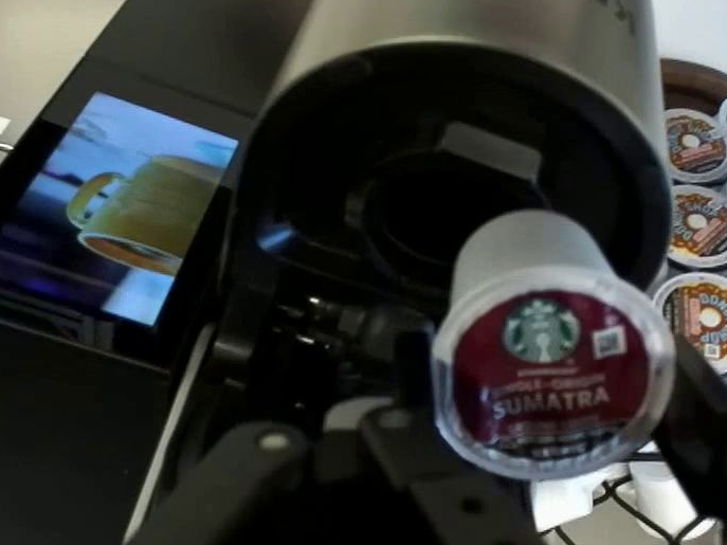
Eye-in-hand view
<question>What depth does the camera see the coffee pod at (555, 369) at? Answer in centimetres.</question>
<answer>about 14.4 centimetres</answer>
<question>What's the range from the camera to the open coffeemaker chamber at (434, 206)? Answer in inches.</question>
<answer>about 8.8 inches</answer>
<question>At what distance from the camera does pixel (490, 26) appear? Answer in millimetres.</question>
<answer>about 181 millimetres</answer>
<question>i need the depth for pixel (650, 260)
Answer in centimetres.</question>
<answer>about 21.5 centimetres</answer>
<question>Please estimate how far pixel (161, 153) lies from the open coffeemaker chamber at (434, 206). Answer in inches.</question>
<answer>about 4.8 inches</answer>
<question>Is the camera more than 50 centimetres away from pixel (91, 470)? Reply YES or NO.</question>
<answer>NO</answer>
